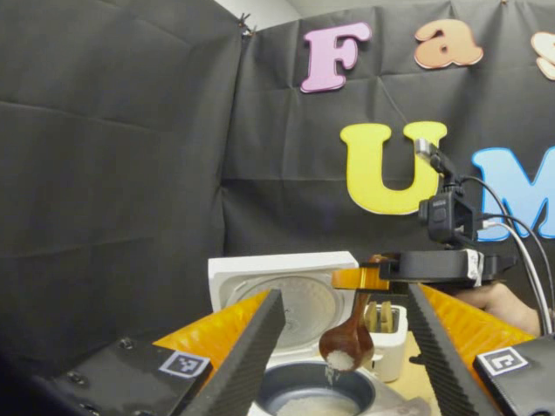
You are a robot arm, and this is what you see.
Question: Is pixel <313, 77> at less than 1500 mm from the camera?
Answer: Yep.

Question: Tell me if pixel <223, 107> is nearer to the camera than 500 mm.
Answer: Nope.

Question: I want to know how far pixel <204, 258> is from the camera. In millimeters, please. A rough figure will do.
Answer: 1052

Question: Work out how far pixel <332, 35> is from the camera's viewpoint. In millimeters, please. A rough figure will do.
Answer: 955

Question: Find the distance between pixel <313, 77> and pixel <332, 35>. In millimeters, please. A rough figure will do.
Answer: 249

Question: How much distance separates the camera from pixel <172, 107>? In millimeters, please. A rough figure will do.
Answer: 915

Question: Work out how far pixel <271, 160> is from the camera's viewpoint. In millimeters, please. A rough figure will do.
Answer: 1046

